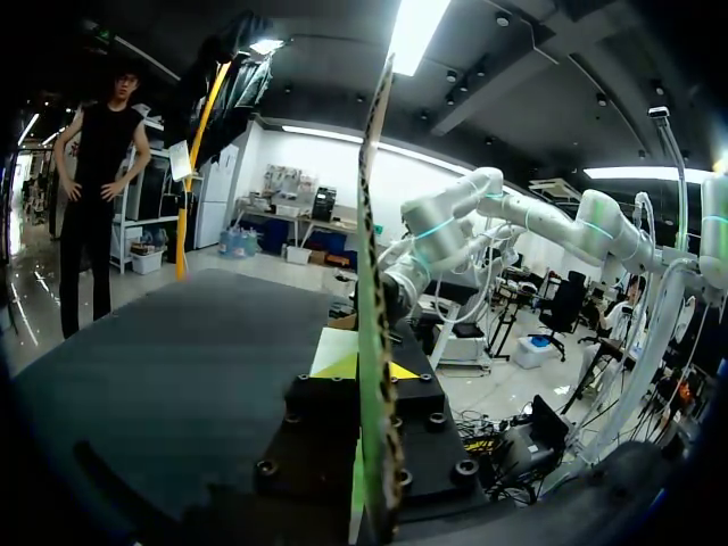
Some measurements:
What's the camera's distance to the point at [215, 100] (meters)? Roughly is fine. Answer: 0.78 meters
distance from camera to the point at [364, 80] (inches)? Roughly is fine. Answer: 123 inches
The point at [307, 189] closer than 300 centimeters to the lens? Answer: no
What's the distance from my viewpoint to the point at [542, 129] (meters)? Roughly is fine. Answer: 2.67 meters
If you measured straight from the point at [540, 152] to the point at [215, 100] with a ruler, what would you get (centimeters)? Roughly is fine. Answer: 523 centimeters
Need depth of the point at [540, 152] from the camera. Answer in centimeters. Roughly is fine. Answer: 346 centimeters
